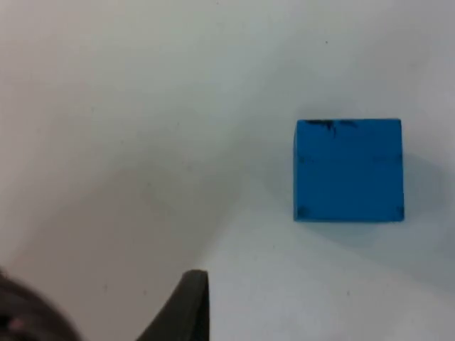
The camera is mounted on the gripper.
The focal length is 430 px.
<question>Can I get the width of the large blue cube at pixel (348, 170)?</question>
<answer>About 5.0 cm.</answer>
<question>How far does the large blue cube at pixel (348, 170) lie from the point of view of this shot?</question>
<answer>About 20.8 cm.</answer>
